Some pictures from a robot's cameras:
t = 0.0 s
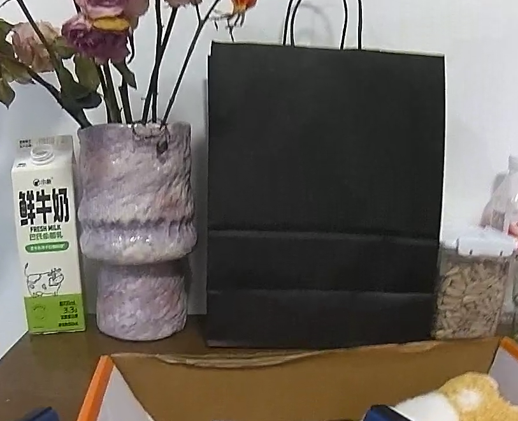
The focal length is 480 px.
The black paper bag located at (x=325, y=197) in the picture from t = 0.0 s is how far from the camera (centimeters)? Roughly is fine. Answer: approximately 50 centimetres
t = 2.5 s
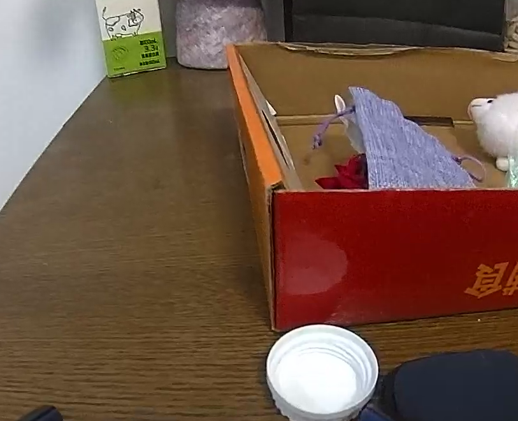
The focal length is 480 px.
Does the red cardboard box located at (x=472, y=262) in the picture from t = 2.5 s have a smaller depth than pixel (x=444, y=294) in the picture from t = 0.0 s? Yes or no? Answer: yes
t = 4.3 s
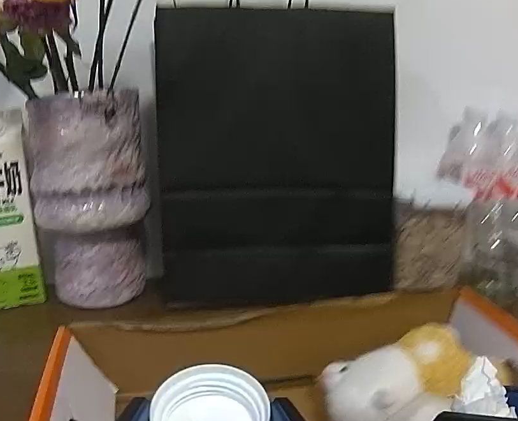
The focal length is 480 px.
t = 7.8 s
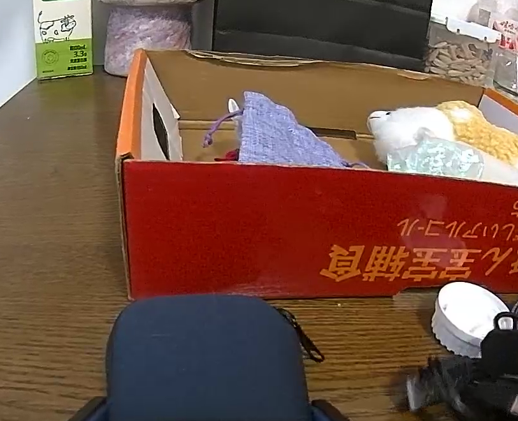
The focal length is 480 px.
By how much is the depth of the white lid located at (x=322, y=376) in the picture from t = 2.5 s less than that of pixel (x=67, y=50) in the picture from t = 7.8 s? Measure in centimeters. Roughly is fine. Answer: 38 centimetres
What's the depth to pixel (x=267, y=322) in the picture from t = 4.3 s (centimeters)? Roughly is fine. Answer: approximately 35 centimetres
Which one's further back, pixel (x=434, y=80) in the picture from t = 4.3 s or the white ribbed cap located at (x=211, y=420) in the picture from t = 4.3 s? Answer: pixel (x=434, y=80) in the picture from t = 4.3 s
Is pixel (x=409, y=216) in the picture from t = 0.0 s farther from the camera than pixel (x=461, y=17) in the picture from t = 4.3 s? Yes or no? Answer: no
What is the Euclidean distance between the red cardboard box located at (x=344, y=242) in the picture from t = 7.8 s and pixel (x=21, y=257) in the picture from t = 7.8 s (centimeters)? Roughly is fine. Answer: approximately 17 centimetres
